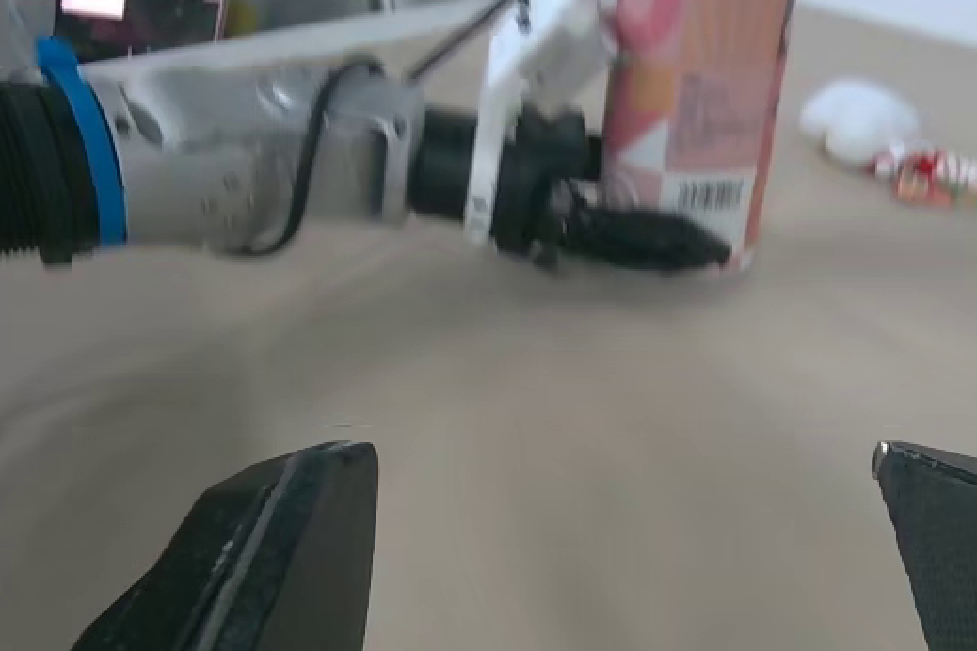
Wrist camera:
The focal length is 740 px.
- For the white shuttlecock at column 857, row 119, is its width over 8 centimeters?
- nope
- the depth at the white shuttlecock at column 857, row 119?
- Maybe 43.7 centimeters.
